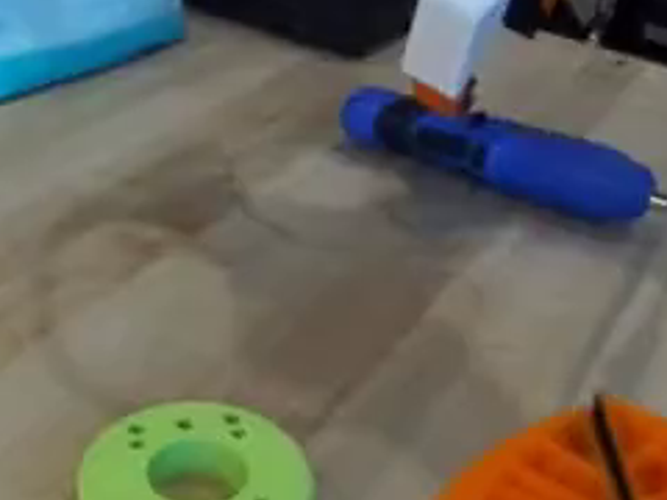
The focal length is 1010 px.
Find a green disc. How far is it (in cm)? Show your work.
Pixel: (193, 470)
Endpoints: (79, 497), (312, 497)
Apparent size = 312 - 79 = 233 px
Real size ~ 8.6 cm
Distance from the camera = focal length * real size / apparent size = 1010 * 8.6 / 233 = 37.3 cm
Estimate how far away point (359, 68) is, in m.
0.800
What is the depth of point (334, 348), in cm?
49.5
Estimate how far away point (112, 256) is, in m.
0.534
